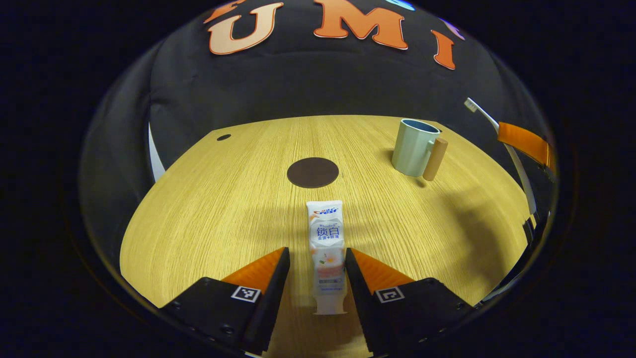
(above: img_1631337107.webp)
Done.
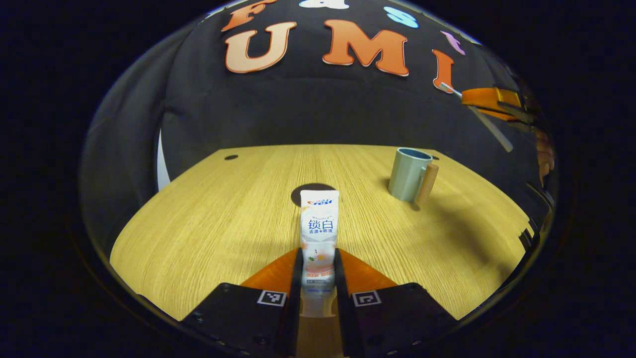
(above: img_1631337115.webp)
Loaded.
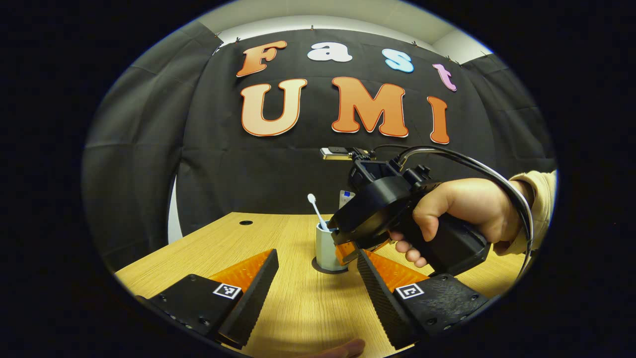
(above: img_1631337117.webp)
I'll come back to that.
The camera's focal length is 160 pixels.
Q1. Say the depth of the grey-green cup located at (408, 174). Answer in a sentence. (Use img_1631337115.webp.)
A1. It's 0.269 metres away.

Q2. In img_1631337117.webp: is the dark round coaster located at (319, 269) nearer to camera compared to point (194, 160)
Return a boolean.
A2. True

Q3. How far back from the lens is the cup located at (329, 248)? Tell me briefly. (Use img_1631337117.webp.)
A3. Depth: 0.282 metres.

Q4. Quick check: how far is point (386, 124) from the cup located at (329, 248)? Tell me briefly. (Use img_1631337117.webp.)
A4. Best guess: 0.673 metres.

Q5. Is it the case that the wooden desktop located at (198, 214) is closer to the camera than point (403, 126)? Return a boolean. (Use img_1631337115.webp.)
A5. True

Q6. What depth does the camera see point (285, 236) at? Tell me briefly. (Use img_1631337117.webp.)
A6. Estimated at 0.485 metres.

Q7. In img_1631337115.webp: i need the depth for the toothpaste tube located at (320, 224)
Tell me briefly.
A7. 0.139 metres or so.

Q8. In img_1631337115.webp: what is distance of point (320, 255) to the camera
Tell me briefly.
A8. 0.125 metres or so.

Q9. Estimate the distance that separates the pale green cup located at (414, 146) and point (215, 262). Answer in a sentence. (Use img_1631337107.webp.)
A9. It comes to 0.361 metres.

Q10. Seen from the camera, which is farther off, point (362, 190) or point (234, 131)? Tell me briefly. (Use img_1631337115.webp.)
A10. Point (234, 131), I'd say.

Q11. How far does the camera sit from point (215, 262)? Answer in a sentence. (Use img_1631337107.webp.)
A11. The camera is 0.148 metres from point (215, 262).

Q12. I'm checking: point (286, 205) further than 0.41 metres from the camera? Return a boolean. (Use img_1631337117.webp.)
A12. True

